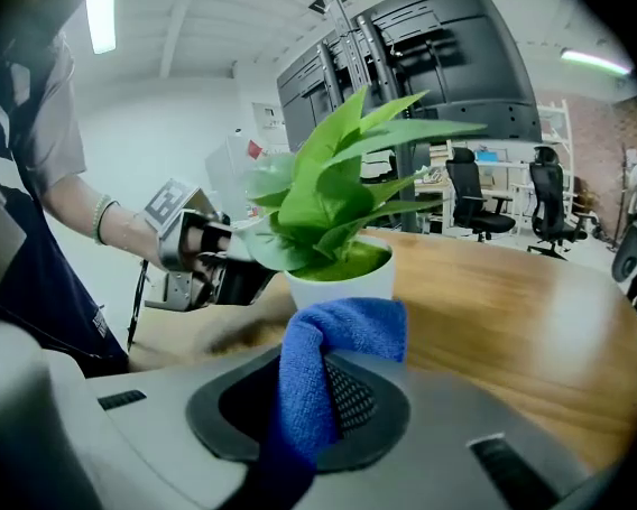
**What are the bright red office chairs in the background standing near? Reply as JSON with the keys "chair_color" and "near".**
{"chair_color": "black, not red", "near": "white shelving and desks"}

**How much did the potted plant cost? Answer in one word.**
Unknown

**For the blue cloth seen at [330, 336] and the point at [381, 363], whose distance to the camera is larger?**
The blue cloth seen at [330, 336] is the farther one.

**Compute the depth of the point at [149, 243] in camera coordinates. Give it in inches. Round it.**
Looks like 6 inches.

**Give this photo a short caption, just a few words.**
Potted plant on a wooden table

